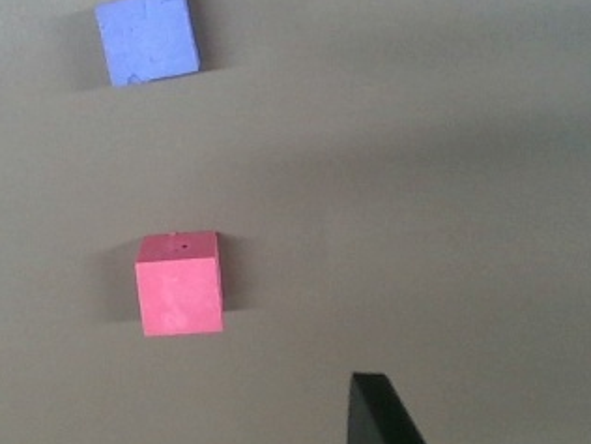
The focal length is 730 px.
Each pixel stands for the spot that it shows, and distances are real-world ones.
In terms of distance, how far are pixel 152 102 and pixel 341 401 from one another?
0.986 feet

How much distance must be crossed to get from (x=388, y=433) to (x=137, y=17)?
0.404m

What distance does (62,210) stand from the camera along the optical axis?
573mm

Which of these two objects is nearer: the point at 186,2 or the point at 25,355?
the point at 186,2

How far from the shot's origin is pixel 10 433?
62.9cm

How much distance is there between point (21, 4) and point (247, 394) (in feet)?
1.223

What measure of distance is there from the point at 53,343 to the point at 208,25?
0.977 feet

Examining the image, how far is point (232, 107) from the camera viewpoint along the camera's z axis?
563mm

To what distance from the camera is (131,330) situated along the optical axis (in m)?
0.611

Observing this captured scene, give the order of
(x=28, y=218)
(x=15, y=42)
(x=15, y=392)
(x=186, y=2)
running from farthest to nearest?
(x=15, y=392)
(x=28, y=218)
(x=15, y=42)
(x=186, y=2)

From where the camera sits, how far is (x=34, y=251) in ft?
1.908

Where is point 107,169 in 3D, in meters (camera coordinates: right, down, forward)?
(-0.151, -0.042, 0.567)

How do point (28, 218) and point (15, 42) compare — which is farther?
point (28, 218)

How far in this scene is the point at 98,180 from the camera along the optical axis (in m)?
0.569

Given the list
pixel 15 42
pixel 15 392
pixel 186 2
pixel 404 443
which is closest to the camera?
pixel 404 443

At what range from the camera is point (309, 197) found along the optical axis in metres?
0.591

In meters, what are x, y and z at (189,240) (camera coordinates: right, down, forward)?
(-0.084, 0.014, 0.574)

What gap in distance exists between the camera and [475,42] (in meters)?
0.568

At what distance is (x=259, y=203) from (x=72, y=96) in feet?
0.564

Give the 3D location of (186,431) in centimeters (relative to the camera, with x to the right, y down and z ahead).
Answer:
(-9.7, 18.1, 64.4)

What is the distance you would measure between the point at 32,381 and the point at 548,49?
49.9 centimetres

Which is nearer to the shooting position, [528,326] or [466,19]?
[466,19]

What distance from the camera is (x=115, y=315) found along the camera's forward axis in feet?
1.987
